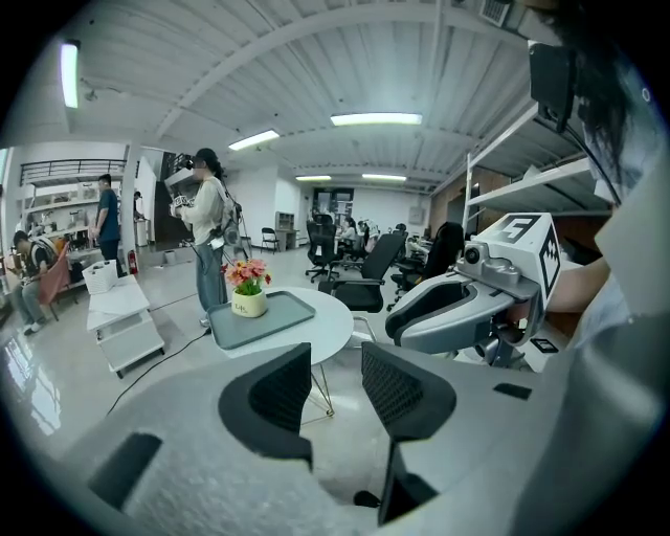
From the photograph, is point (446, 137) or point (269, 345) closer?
point (269, 345)

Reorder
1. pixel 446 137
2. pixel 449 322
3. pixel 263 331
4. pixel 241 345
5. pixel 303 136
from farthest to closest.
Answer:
pixel 303 136, pixel 446 137, pixel 263 331, pixel 241 345, pixel 449 322

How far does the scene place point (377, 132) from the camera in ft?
7.924

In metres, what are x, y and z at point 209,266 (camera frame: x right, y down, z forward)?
(-1.066, -0.001, 1.143)

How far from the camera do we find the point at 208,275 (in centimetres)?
115.9

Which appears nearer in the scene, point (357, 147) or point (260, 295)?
point (260, 295)

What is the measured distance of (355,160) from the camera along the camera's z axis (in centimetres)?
389.0

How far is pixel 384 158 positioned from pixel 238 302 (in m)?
4.474

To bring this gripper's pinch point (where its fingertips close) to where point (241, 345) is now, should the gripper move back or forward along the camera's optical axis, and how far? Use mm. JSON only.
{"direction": "forward", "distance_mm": 246}

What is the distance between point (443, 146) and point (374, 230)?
2315mm

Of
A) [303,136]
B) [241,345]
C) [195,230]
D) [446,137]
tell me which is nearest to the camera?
[241,345]

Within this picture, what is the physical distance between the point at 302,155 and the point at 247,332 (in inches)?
183.84

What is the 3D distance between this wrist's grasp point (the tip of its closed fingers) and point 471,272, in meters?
0.144

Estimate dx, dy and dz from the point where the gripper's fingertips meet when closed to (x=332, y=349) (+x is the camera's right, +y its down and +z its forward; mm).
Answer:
(-15, 170, 288)

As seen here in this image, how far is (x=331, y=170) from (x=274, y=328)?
5140 mm

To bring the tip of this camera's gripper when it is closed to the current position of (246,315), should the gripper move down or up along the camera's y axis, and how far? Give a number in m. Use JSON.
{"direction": "down", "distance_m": 0.111}

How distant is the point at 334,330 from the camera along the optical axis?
0.479 metres

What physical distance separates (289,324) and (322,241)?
2.119 m

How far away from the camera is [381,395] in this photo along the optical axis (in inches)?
2.93

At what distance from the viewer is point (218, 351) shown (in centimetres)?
104.8

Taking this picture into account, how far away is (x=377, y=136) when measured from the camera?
2.562m

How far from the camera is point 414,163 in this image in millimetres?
3463

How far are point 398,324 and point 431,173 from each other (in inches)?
205.11

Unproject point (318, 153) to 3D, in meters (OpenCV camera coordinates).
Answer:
(-0.424, -2.945, 3.585)

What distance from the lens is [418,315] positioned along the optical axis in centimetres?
13.9

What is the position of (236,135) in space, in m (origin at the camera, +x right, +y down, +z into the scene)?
(-2.045, -2.714, 2.384)

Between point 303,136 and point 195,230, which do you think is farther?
point 303,136
